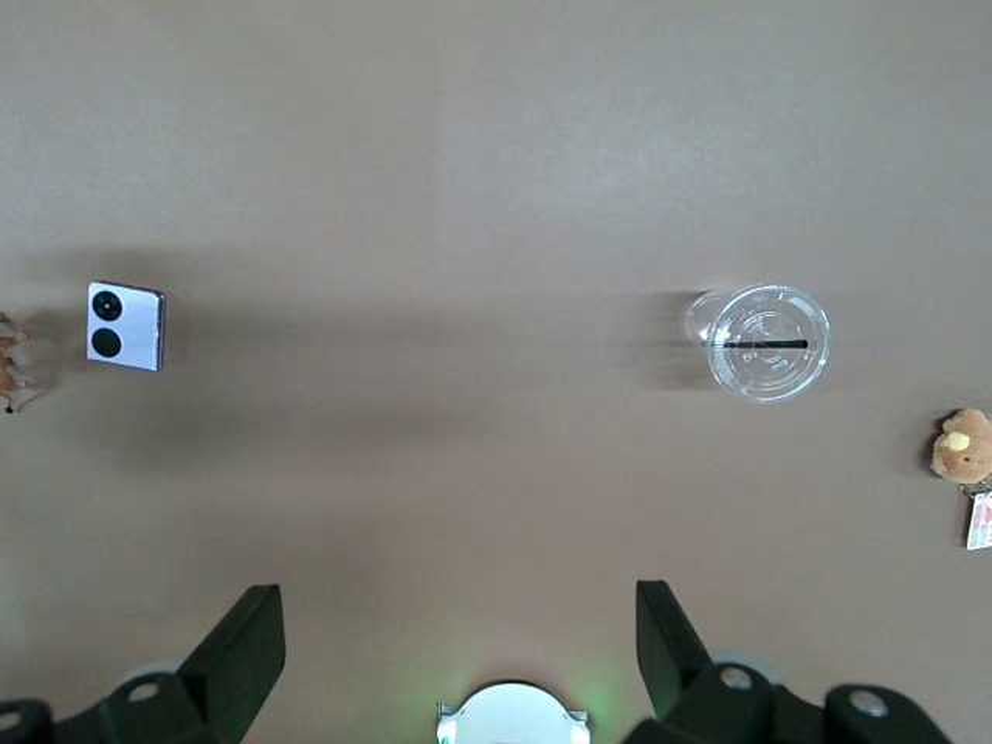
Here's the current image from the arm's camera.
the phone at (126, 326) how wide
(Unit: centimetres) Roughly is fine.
approx. 8cm
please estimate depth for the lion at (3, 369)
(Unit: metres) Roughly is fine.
approx. 0.64m
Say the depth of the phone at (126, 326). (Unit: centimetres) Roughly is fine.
approx. 62cm
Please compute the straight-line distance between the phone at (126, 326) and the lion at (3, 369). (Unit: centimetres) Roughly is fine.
approx. 15cm
